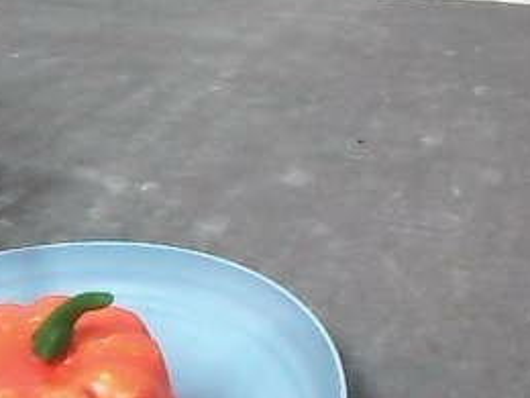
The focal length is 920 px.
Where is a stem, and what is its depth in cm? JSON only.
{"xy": [51, 337], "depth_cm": 25.6}
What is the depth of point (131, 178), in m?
0.475
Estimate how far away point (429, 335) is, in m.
0.362
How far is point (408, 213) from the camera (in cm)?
44.6
